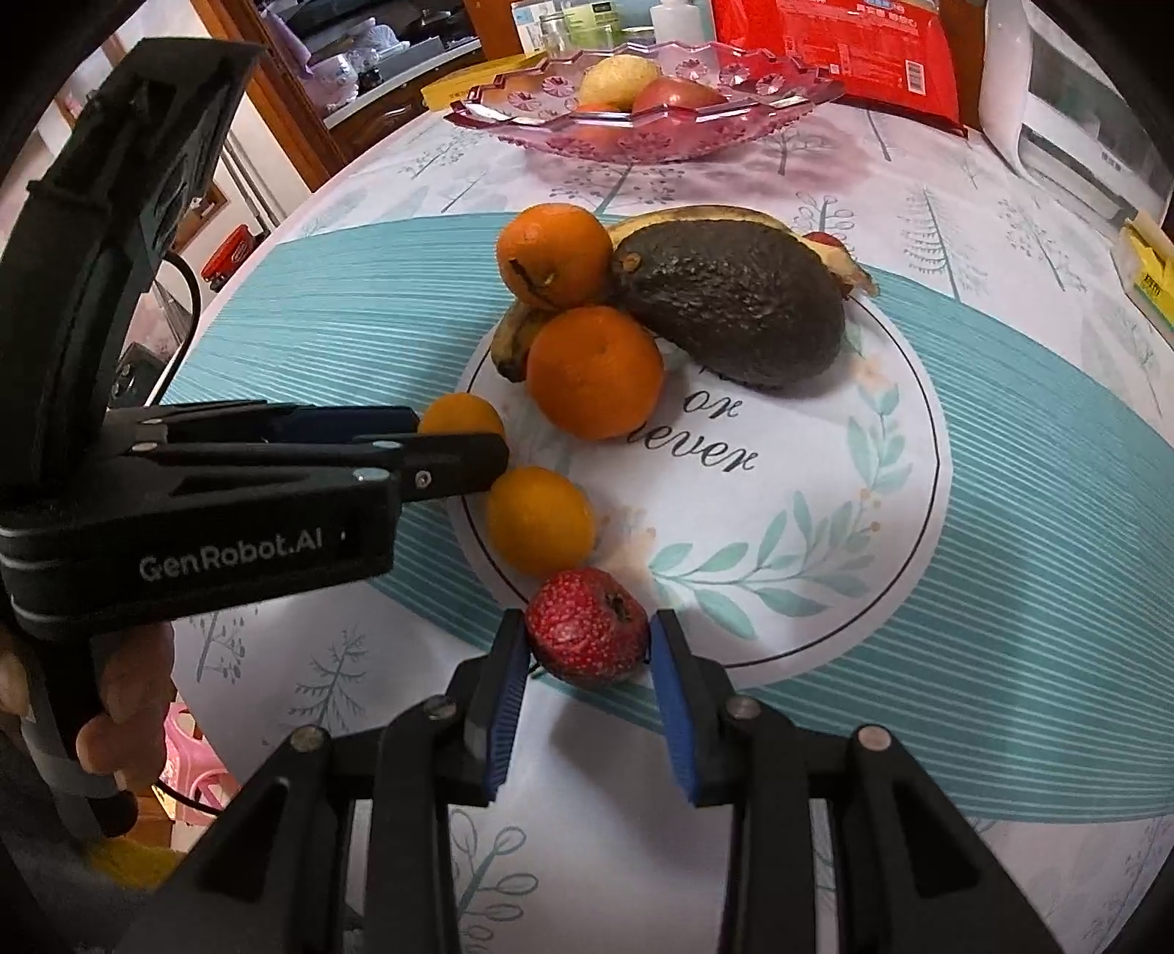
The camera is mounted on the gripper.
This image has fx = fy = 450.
- far object the white plate vs the red fruit located at (588, 630): the white plate
- width of the red fruit located at (588, 630): 1.2in
- the avocado located at (743, 296) / the yellow fruit located at (540, 521) distance: 3.5in
- the yellow fruit located at (540, 521) depth: 4.9in
